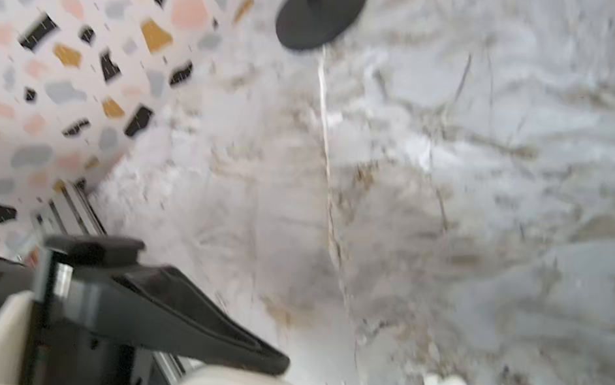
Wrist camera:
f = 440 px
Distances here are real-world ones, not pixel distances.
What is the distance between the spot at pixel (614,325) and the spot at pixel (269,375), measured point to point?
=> 263 mm
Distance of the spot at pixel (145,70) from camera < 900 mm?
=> Yep
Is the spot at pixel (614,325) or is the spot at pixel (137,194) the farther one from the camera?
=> The spot at pixel (137,194)
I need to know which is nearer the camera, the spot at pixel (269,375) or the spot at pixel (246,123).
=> The spot at pixel (269,375)
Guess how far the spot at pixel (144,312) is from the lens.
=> 156 mm
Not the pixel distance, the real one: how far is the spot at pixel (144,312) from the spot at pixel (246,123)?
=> 415 mm
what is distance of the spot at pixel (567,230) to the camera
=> 369 mm
